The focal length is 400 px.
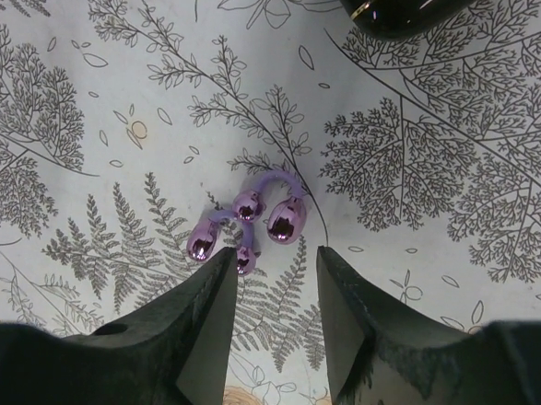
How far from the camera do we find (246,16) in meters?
0.139

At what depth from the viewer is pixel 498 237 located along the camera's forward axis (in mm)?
141

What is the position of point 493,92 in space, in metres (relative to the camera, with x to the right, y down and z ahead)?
(0.071, -0.035, 0.125)

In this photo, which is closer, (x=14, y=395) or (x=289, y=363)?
(x=14, y=395)

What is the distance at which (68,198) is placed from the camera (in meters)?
0.195

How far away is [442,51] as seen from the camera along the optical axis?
0.125 meters

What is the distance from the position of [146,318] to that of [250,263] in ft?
0.298

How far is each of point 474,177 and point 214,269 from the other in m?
0.093

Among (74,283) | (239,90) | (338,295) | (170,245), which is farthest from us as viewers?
(74,283)

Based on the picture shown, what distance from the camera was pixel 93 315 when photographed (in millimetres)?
223

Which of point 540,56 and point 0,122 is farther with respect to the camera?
point 0,122

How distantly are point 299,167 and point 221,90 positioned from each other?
0.041 m

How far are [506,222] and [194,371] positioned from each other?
11.8cm

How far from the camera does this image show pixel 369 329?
2.88 inches

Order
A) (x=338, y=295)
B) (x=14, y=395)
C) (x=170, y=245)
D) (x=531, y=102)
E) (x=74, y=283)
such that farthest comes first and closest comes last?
1. (x=74, y=283)
2. (x=170, y=245)
3. (x=531, y=102)
4. (x=338, y=295)
5. (x=14, y=395)

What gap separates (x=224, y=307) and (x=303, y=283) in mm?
62

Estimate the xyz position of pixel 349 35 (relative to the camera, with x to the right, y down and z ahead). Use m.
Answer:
(0.026, -0.055, 0.131)

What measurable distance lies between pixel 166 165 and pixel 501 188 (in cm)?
13.0

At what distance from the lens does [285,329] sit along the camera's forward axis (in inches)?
7.31

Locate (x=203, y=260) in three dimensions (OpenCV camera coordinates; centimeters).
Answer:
(-2.8, 2.4, 16.4)

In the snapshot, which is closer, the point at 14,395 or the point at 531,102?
the point at 14,395

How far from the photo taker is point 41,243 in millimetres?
213

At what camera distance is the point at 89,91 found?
0.169 meters
